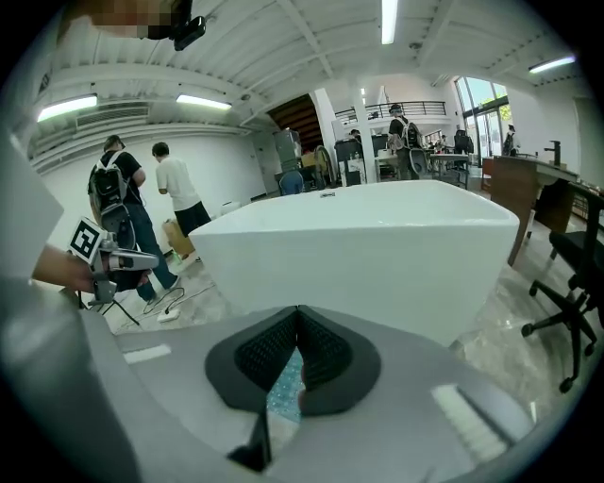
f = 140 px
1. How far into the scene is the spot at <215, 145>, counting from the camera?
3.279 meters.
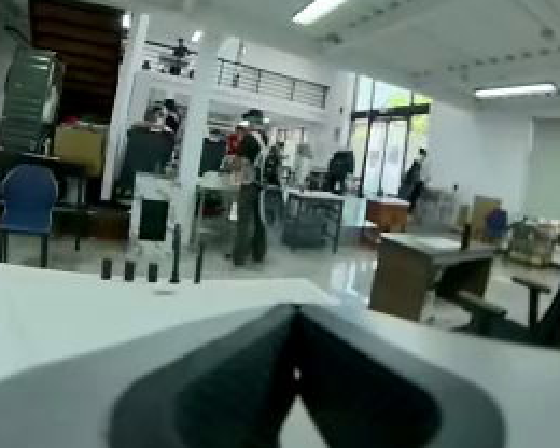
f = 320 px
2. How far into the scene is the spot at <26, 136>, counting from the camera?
2.998 meters.
